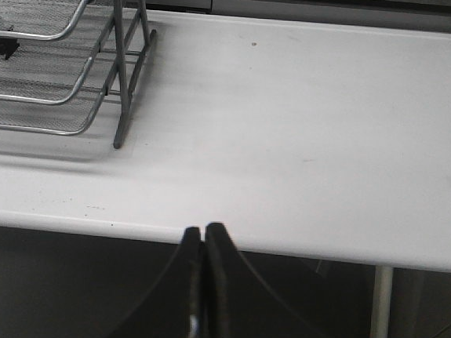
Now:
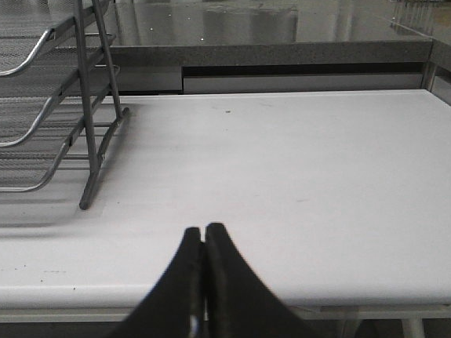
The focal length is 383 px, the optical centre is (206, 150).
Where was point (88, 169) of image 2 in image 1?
[119, 104]
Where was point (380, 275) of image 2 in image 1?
[360, 242]
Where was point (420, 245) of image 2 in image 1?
[401, 218]
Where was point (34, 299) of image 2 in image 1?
[80, 229]
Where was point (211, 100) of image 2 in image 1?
[238, 26]
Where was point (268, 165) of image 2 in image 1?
[284, 116]
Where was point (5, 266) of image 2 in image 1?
[55, 197]
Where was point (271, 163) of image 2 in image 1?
[288, 115]
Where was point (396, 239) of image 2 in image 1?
[382, 210]
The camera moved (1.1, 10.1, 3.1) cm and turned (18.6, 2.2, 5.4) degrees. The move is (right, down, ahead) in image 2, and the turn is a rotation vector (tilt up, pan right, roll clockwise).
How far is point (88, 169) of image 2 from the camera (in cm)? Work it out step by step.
Match in image 1: (119, 104)
Lens distortion: small
With the camera's turn undone = (119, 104) rotated by (-18.6, -2.2, -5.4) degrees = (104, 239)
Disparity in y = 239 − 169 = 70 px
Pixels from centre = 239 − 150 = 89 px
Depth = (focal length × move down − pixels from centre × move ahead) ÷ disparity = (383 × 10.1 − 89 × 3.1) ÷ 70 = (3868.3 − 275.9) ÷ 70 = 3592.4 ÷ 70 = 51.3 cm
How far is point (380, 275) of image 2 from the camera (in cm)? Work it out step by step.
Match in image 1: (360, 242)
Lens distortion: small
With the camera's turn undone = (360, 242) rotated by (-18.6, -2.2, -5.4) degrees = (378, 370)
Disparity in y = 370 − 275 = 95 px
Pixels from centre = 370 − 150 = 220 px
Depth = (focal length × move down − pixels from centre × move ahead) ÷ disparity = (383 × 10.1 − 220 × 3.1) ÷ 95 = (3868.3 − 682) ÷ 95 = 3186.3 ÷ 95 = 33.5 cm
